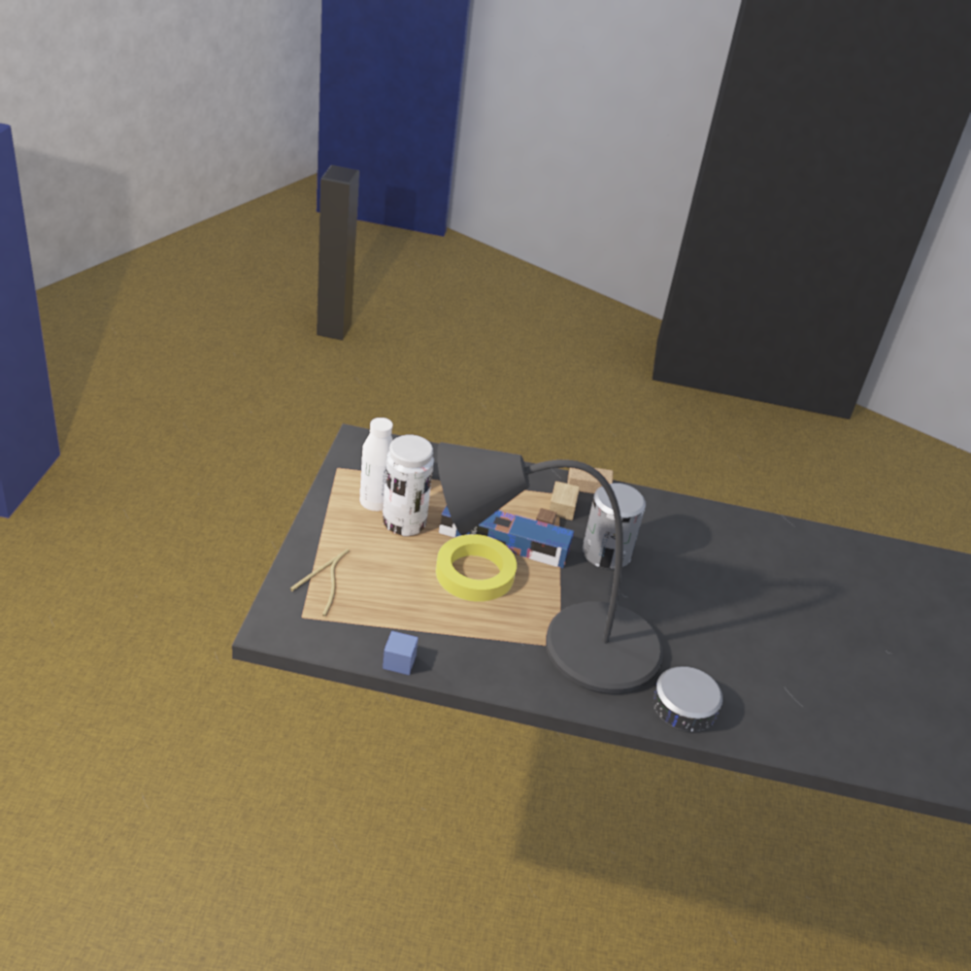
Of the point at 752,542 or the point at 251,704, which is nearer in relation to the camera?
the point at 752,542

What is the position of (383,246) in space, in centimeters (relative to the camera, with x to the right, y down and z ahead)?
(-38.0, -88.8, 421.2)

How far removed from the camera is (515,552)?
166.9cm

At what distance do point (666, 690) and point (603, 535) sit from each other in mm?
269

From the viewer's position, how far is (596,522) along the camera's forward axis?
1631 millimetres

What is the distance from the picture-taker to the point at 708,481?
3.33 m

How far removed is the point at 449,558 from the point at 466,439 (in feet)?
5.74

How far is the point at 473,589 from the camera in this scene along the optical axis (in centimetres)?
157.4

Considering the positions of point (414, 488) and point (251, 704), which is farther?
point (251, 704)

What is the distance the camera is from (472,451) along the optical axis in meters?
1.34

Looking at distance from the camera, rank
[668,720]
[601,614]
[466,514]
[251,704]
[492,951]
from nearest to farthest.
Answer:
1. [466,514]
2. [668,720]
3. [601,614]
4. [492,951]
5. [251,704]

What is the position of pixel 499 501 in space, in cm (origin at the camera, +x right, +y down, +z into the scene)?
(1.7, 1.9, 133.1)

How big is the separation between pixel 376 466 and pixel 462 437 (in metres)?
1.70

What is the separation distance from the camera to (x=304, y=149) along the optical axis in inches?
177.35

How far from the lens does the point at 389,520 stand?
1.66m

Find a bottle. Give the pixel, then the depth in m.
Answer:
(376, 464), 1.657 m

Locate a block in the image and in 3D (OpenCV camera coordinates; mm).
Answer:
[547, 516], at (93, 46, 1717)

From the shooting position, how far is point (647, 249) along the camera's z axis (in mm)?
3929

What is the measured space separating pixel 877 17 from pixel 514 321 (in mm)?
1480
